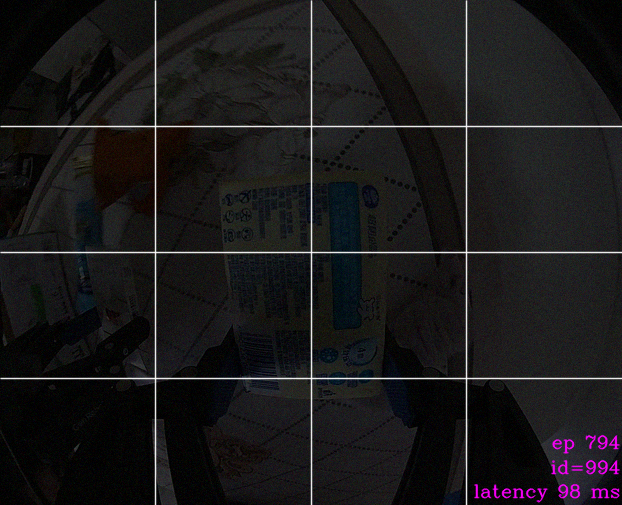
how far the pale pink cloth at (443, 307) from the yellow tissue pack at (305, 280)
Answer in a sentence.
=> From the pale pink cloth at (443, 307) to the yellow tissue pack at (305, 280) it is 0.085 m.
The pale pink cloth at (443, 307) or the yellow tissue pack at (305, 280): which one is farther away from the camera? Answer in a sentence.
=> Looking at the pale pink cloth at (443, 307) and the yellow tissue pack at (305, 280), the one further back is the pale pink cloth.
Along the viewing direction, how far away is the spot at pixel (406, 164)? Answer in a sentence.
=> Seen from the camera, the spot at pixel (406, 164) lies at a depth of 0.125 m.
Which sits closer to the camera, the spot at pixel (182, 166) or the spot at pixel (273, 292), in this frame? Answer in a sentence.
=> In the comparison between the spot at pixel (182, 166) and the spot at pixel (273, 292), the closer to the camera is the spot at pixel (273, 292).
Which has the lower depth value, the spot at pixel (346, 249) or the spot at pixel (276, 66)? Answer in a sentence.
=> Of the spot at pixel (346, 249) and the spot at pixel (276, 66), the camera is closer to the spot at pixel (346, 249).
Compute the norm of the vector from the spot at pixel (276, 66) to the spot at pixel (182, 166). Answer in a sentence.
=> Going straight from the spot at pixel (276, 66) to the spot at pixel (182, 166) covers 0.096 m.
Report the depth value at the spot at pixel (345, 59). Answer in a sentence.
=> The depth of the spot at pixel (345, 59) is 0.115 m.
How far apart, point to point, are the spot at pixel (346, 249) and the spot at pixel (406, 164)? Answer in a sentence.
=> The distance separating the spot at pixel (346, 249) and the spot at pixel (406, 164) is roughly 0.083 m.
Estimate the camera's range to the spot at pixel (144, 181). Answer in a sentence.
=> The range from the camera to the spot at pixel (144, 181) is 0.129 m.
